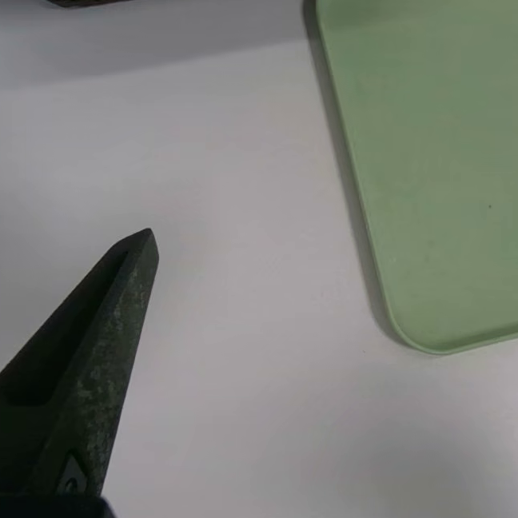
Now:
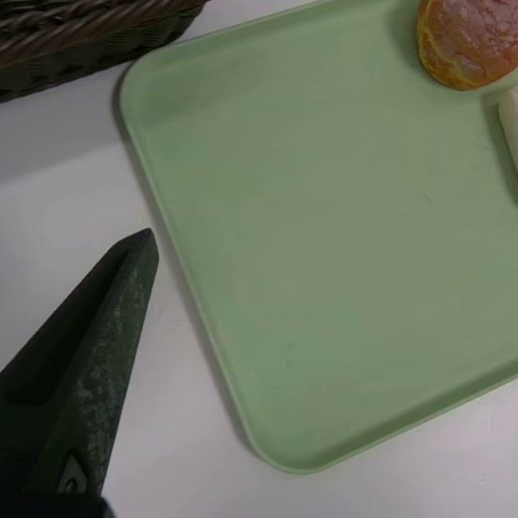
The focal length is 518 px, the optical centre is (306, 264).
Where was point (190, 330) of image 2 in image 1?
[346, 213]
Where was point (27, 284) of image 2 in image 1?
[211, 148]
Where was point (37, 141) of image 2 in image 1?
[235, 26]
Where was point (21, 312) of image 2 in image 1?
[203, 171]
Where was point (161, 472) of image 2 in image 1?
[305, 331]
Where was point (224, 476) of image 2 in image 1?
[358, 346]
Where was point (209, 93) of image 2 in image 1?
[390, 9]
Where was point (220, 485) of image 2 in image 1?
[354, 353]
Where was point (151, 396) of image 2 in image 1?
[305, 264]
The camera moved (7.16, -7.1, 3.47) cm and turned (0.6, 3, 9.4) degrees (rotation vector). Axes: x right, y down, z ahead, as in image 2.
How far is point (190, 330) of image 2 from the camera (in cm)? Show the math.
In image 1: (346, 213)
Lens distortion: small
Corrected for the turn = (346, 213) rotated by (-0.6, -3, -9.4) degrees = (311, 215)
Shift in x = 311 − 190 = 121 px
Pixels from centre = 311 − 306 = 5 px
Depth = (focal length × move right − pixels from centre × move ahead) ÷ shift = (518 × 7.16 − 5 × 3.47) ÷ 121 = (3708.88 − 17.35) ÷ 121 = 3691.53 ÷ 121 = 30.5 cm
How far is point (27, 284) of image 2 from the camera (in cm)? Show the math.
In image 1: (211, 148)
Lens distortion: small
Corrected for the turn = (211, 148) rotated by (-0.6, -3, -9.4) degrees = (166, 172)
Shift in x = 166 − 27 = 139 px
Pixels from centre = 166 − 306 = -140 px
Depth = (focal length × move right − pixels from centre × move ahead) ÷ shift = (518 × 7.16 − (-140) × 3.47) ÷ 139 = (3708.88 − (-485.8)) ÷ 139 = 4194.68 ÷ 139 = 30.2 cm
